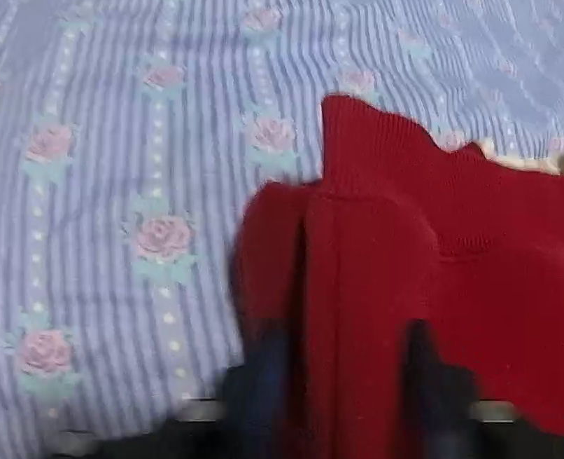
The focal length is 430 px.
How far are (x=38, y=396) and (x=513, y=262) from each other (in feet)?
0.603

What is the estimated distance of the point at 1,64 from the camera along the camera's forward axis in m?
0.174

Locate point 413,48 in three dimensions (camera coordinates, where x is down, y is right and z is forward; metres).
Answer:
(-0.114, 0.080, 0.246)

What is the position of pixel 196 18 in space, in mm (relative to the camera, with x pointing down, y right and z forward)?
(-114, -50, 213)

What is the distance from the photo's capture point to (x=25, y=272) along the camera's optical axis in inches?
5.57

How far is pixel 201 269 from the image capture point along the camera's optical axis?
15.6cm

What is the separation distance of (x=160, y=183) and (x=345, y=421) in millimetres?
115

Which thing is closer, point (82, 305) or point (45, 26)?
point (82, 305)

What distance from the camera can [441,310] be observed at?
0.146m

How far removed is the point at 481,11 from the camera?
306mm

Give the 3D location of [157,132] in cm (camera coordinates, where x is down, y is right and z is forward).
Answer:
(-4.1, -5.4, 17.6)

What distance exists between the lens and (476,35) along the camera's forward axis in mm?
284

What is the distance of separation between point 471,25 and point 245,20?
0.611 ft

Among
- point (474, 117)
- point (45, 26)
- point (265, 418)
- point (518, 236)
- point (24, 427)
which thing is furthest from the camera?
point (474, 117)

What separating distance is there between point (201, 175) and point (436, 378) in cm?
12.1

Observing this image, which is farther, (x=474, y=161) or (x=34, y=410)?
(x=474, y=161)

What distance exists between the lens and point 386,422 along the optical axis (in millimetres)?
92

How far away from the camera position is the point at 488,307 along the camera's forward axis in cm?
14.4

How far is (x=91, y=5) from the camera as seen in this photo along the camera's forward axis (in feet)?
0.665

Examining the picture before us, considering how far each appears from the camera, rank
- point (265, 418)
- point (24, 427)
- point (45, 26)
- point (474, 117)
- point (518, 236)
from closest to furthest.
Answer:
point (265, 418) → point (24, 427) → point (518, 236) → point (45, 26) → point (474, 117)

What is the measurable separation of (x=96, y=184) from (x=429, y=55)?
210mm

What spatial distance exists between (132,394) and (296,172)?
0.110 meters
